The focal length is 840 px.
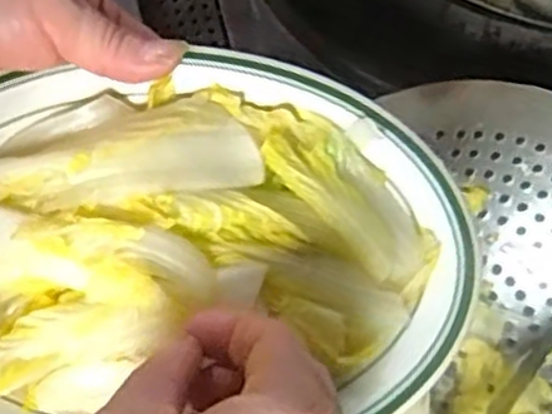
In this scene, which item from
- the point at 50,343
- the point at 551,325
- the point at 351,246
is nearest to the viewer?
the point at 50,343

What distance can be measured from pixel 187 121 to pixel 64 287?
86 mm

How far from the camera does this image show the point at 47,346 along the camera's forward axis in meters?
0.317

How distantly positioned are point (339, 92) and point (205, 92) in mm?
58

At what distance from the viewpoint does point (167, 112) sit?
348 millimetres

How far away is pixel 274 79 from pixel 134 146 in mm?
70

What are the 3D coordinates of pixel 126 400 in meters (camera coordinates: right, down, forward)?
(-0.047, 0.061, 0.260)

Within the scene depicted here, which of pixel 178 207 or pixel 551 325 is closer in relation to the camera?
pixel 178 207

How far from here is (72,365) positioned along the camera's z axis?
320 millimetres

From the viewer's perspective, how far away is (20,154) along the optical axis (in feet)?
1.106

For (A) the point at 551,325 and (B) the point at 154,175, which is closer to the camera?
(B) the point at 154,175

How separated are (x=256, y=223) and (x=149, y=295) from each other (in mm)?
52

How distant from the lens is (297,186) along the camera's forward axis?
0.350 meters

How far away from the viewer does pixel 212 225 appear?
33.3 cm

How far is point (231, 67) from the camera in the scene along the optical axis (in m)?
0.360

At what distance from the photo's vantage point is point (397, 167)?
364 mm

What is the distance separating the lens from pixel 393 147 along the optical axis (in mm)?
363

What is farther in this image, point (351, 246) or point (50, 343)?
point (351, 246)

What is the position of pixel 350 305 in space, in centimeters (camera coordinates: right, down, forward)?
(3.0, 4.0, 34.4)

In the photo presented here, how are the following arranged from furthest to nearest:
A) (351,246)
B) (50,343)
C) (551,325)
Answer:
(551,325), (351,246), (50,343)

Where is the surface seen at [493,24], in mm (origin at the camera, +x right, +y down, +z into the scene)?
(132, -111, 523)

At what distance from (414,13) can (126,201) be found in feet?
0.962

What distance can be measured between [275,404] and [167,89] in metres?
0.161
